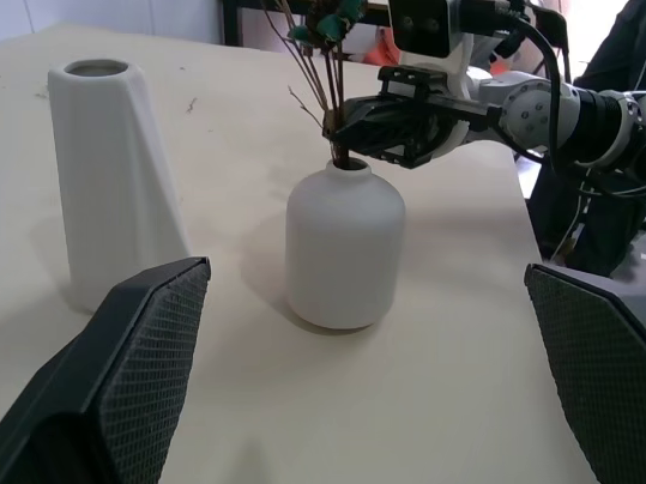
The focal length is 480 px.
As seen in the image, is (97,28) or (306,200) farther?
(97,28)

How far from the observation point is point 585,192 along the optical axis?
39.7 cm

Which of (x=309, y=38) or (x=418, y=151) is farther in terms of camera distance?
(x=418, y=151)

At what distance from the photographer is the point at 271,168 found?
478 mm

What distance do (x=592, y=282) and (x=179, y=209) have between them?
238 millimetres

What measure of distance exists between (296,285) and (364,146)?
9.1cm

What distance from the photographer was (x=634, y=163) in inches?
14.30

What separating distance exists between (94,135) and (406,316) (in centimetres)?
21.4

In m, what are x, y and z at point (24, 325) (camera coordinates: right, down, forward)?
(-0.182, 0.051, 0.292)

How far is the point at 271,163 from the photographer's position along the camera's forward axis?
1.600ft

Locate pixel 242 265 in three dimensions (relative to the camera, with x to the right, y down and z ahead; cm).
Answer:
(-5.8, 1.7, 34.6)

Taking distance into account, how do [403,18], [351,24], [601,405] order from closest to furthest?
[601,405] → [351,24] → [403,18]

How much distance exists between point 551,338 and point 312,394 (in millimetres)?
190

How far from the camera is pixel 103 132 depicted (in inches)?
9.35

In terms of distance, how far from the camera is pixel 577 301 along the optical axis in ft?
0.271

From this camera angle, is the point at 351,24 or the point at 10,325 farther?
the point at 10,325

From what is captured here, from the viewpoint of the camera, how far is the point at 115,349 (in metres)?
0.065

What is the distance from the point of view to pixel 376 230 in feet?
0.858

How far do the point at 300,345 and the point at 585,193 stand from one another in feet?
0.924

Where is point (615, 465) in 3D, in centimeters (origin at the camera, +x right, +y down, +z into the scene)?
(4.4, 3.4, 6.9)

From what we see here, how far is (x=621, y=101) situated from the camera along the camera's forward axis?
354 millimetres

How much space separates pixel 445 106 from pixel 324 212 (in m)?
0.098

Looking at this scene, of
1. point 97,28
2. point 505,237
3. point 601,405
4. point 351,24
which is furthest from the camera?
point 97,28
